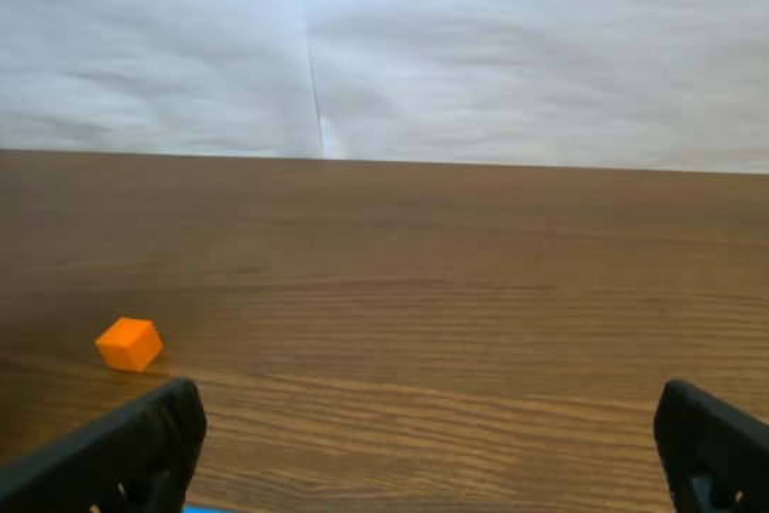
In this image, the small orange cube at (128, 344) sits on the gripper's left.
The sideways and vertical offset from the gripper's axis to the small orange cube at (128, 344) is 21.3 cm to the left and 12.9 cm down.
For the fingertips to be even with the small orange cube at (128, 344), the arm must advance 17.9 cm.
